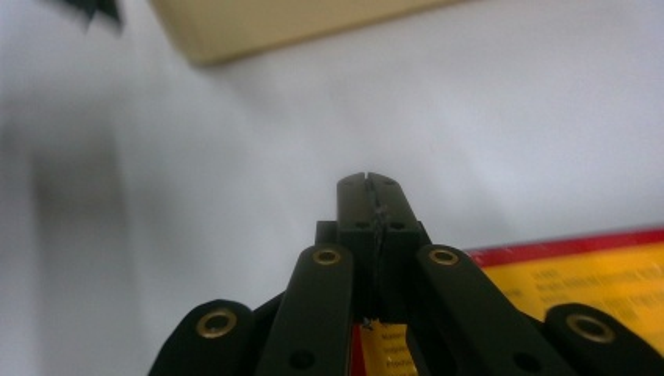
the spot at pixel (384, 249) vs the spot at pixel (18, 113), which is further away
Answer in JSON.
=> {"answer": "spot at pixel (18, 113)"}
Depth of the spot at pixel (121, 133) from the viewer? Use meters. Round it. Answer in JSON.
=> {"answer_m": 0.18}
the spot at pixel (216, 242) further from lens than the spot at pixel (373, 220)
Answer in JSON.
=> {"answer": true}
